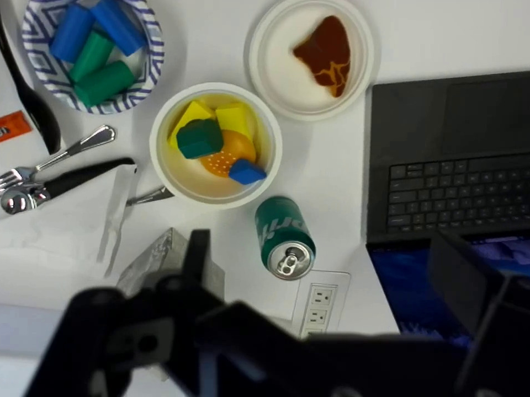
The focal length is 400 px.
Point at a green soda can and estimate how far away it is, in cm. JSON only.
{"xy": [279, 220], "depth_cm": 51.0}
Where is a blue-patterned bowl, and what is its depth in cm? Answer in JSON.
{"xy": [154, 61], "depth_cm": 45.3}
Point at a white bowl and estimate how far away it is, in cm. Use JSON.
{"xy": [161, 166], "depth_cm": 48.6}
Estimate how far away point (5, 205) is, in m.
0.536
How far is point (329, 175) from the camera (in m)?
0.567
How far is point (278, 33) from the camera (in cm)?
48.6
